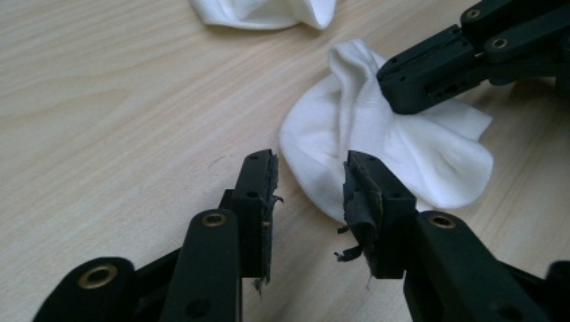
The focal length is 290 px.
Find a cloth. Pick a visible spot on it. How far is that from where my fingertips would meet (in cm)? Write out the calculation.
Where the fingertips would meet: pixel (310, 180), depth ~ 11.4 cm
Cloth: pixel (340, 120), depth ~ 12.5 cm
Ahead = object depth - fingertip depth = 12.5 - 11.4 = 1.1 cm
Right of the fingertips ~ 1.4 cm
Down from the fingertips ~ -2.5 cm
Distance = sqrt(ahead**2 + right**2 + down**2) = sqrt(1.1**2 + 1.4**2 + (-2.5)**2) = 3.1 cm
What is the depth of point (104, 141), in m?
0.12
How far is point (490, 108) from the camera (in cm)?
16.8
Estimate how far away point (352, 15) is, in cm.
20.0
